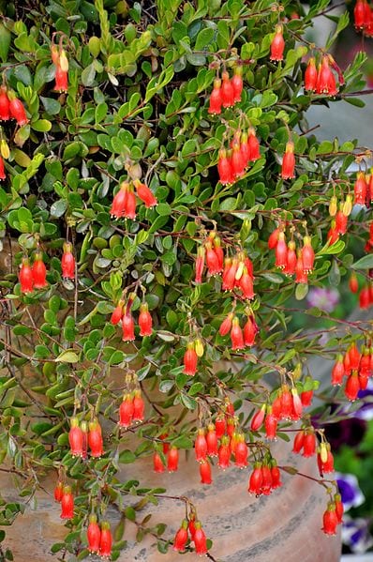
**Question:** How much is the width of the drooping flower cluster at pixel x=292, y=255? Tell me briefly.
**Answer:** Best guess: 2.9 centimeters.

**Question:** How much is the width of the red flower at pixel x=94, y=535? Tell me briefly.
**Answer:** Best guess: 0.9 centimeters.

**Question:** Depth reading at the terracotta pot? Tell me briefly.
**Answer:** 103.2 centimeters from the camera.

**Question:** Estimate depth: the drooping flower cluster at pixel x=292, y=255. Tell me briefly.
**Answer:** Somewhere near 90.9 centimeters.

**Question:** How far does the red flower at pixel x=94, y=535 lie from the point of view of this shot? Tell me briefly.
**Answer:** Maybe 91.8 centimeters.

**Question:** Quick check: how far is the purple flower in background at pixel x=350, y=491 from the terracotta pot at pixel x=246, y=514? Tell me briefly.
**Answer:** Around 55.3 centimeters.

